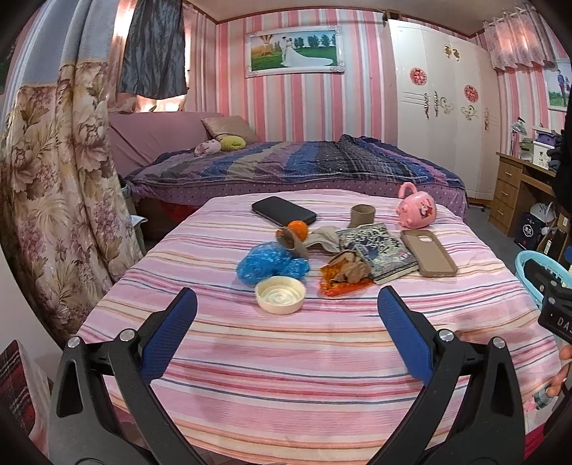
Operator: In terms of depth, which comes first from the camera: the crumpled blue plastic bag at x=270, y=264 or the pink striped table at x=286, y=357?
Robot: the pink striped table
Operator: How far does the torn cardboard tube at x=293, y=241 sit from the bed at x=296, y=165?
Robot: 847 millimetres
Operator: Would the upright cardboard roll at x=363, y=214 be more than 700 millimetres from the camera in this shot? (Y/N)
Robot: N
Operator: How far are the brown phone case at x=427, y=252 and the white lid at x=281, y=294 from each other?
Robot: 275 millimetres
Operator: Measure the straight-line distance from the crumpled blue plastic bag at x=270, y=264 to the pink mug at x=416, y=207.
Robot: 326 millimetres
